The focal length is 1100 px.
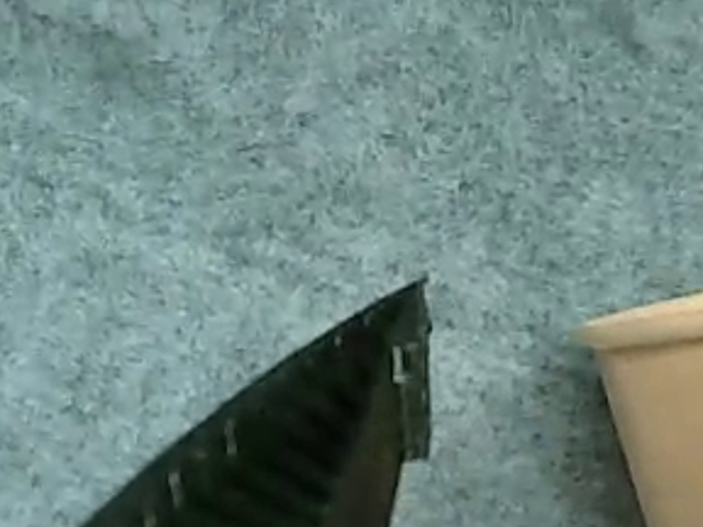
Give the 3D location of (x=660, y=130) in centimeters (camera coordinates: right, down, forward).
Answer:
(5.2, -2.2, 18.1)

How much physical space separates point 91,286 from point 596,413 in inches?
3.68

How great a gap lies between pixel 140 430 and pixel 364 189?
2.41 inches

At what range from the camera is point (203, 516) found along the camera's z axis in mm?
98

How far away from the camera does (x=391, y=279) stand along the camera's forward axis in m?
0.196

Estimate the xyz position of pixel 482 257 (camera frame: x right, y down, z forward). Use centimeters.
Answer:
(2.3, -0.1, 19.2)

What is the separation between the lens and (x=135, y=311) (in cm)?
20.8

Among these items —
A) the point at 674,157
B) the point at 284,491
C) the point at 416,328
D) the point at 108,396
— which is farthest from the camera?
the point at 108,396

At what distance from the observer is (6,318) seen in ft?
0.701

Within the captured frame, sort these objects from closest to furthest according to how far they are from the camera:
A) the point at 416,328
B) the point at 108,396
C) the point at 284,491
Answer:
1. the point at 284,491
2. the point at 416,328
3. the point at 108,396

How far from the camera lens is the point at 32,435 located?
0.216 meters

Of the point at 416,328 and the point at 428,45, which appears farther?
the point at 428,45

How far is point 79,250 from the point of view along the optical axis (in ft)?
0.683

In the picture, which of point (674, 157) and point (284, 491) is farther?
point (674, 157)

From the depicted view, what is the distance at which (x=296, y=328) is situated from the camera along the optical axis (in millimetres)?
202

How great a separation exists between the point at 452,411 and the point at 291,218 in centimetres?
4.4

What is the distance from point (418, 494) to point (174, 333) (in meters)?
0.053

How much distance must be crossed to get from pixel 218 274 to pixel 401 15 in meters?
0.057

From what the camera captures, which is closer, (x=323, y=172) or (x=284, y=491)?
(x=284, y=491)

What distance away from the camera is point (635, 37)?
0.587ft

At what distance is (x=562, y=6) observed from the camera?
0.181 meters

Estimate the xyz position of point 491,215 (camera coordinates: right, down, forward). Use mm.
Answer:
(24, -8, 190)

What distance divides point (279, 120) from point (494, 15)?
0.042 metres
